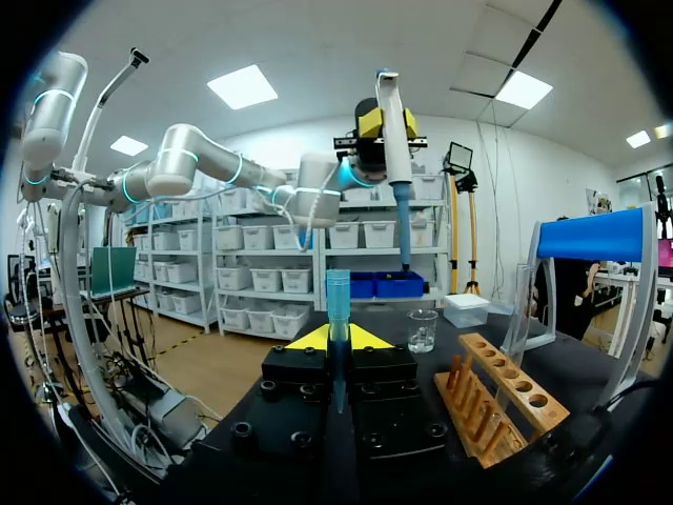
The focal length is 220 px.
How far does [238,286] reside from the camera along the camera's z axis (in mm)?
2084

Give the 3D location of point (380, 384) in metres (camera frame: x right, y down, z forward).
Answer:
(0.014, 0.050, 0.069)

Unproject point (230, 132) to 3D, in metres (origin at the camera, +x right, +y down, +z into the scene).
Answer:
(-1.568, -1.630, 2.585)

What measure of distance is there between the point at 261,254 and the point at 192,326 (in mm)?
1458

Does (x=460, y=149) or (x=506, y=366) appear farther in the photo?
(x=460, y=149)

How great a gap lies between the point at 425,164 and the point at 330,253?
4.987 feet

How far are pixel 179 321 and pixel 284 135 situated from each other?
287.5 centimetres

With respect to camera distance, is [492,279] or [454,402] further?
[492,279]

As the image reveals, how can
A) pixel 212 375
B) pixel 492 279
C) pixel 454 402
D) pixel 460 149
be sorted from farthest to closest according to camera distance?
pixel 492 279 → pixel 460 149 → pixel 212 375 → pixel 454 402

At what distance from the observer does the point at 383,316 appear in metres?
0.687

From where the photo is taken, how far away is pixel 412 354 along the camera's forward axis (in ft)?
1.356

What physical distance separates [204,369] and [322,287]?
1.295 metres

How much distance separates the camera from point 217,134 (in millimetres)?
2569

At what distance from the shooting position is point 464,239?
88.11 inches

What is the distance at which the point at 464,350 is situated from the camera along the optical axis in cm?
38.2

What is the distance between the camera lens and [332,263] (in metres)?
2.473

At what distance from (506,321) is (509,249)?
233.3cm

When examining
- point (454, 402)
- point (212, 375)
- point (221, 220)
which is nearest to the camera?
point (454, 402)

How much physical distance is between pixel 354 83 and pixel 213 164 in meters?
2.025

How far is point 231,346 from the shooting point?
1.856 meters

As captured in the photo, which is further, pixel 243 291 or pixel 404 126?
pixel 243 291

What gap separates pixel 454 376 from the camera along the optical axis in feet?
0.817

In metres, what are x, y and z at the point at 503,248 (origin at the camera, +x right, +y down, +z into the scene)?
(1.977, 0.031, 2.176)
